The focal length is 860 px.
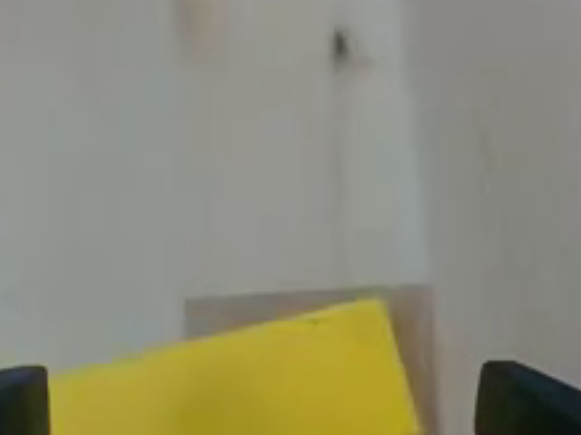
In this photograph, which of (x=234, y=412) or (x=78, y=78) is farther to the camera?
(x=78, y=78)

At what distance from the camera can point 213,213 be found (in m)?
0.169

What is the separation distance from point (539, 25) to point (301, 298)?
0.235 feet

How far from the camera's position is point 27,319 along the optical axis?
0.164 meters

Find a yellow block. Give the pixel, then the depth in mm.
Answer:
(229, 407), 154 mm

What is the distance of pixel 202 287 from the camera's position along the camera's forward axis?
0.165m

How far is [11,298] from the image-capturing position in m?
0.166

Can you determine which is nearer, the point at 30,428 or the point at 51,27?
the point at 30,428

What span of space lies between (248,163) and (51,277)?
0.045 metres

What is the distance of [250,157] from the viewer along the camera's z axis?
0.172 metres

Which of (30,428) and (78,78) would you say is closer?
(30,428)

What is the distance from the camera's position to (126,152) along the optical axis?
173 millimetres

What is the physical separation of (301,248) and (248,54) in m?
0.042

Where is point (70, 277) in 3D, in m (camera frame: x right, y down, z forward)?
(-0.044, 0.012, 0.166)

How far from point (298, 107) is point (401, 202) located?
2.8cm

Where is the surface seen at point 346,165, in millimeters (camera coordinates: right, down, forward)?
(10, -10, 171)

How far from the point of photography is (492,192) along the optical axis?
169 mm

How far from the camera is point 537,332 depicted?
0.162 meters
